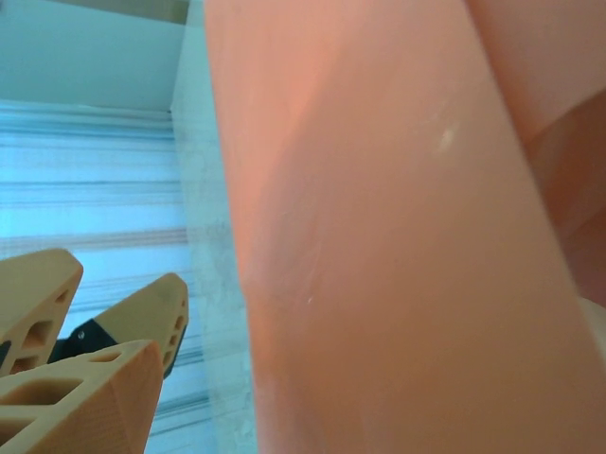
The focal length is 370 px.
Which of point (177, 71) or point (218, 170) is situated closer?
point (218, 170)

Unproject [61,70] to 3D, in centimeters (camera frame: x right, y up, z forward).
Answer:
(-42.6, 27.5, 65.7)

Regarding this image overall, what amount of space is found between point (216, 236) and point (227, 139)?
1.058 feet

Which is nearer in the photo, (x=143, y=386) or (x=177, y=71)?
(x=143, y=386)

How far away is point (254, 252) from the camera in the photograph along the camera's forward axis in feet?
0.506

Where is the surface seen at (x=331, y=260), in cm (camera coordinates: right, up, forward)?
(0.9, -1.1, 11.0)

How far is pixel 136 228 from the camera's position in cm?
68.3

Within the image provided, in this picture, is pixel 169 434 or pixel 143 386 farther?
pixel 169 434

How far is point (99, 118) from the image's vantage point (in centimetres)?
72.0

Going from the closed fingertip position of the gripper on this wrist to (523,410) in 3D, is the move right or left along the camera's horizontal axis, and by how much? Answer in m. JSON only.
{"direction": "right", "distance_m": 0.038}

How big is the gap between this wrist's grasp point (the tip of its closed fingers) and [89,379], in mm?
47

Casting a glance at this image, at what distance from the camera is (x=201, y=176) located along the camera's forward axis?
549 millimetres

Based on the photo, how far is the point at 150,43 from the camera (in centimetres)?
65.6

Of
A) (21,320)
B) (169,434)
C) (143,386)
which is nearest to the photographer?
(143,386)

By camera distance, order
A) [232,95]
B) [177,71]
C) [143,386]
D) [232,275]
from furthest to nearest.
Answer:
[177,71] > [232,275] > [232,95] > [143,386]

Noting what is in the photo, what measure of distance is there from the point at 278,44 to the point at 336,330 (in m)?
0.098

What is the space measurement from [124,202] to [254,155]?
62.3cm

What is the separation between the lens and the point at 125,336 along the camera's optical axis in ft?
0.776

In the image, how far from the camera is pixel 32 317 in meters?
0.127

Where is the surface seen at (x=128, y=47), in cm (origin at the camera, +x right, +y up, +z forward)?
(-30.5, 31.3, 65.3)

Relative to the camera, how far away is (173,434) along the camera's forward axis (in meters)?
0.589

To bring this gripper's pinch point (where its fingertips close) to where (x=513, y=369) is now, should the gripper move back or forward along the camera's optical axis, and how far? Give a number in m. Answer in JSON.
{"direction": "back", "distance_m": 0.025}

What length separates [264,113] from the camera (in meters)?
0.141

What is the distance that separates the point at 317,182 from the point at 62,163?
72.0 cm

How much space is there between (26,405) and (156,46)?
2.369 feet

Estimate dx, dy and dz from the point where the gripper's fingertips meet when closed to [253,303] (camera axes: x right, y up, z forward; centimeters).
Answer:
(-2.1, 0.1, 6.2)

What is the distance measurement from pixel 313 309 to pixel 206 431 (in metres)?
0.600
